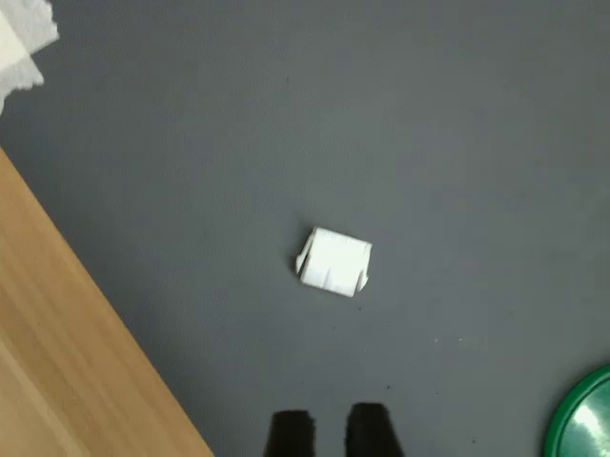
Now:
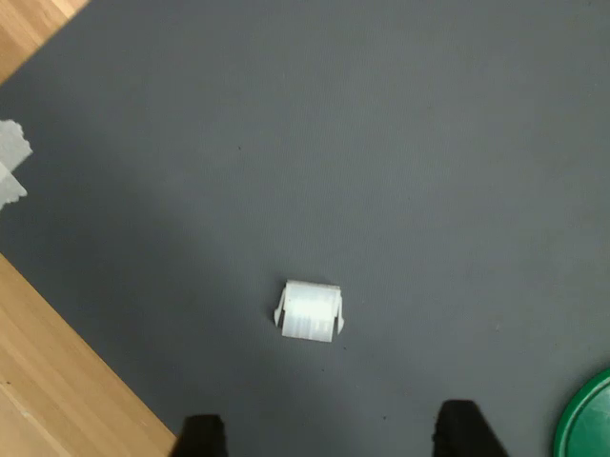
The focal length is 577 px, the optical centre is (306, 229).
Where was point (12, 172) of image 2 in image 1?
[32, 55]
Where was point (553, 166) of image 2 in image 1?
[586, 155]
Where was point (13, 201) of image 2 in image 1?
[25, 88]
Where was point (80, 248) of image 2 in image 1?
[95, 155]
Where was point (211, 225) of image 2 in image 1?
[244, 154]
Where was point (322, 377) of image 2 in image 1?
[333, 334]
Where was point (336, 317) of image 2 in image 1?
[361, 272]
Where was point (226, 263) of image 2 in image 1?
[253, 198]
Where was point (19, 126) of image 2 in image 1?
[49, 6]
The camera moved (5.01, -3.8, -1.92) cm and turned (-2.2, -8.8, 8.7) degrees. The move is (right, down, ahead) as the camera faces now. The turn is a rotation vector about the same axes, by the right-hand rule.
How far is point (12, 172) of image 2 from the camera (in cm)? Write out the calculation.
Same point in image 1: (32, 55)
Lens distortion: small
Corrected for the turn = (32, 55) rotated by (2.2, 8.8, -8.7) degrees = (108, 77)
Shift in x = 108 - 12 = 96 px
Pixels from centre = 108 - 306 = -198 px
Depth = (focal length * move right - pixels from centre * move ahead) / shift = (577 * 5.01 - (-198) * (-1.92)) / 96 = (2890.77 - 380.16) / 96 = 2510.61 / 96 = 26.2 cm
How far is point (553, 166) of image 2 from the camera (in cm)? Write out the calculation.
Same point in image 1: (586, 155)
Lens distortion: small
Corrected for the turn = (586, 155) rotated by (2.2, 8.8, -8.7) degrees = (689, 72)
Shift in x = 689 - 553 = 136 px
Pixels from centre = 689 - 306 = 383 px
Depth = (focal length * move right - pixels from centre * move ahead) / shift = (577 * 5.01 - 383 * (-1.92)) / 136 = (2890.77 - (-735.36)) / 136 = 3626.13 / 136 = 26.7 cm
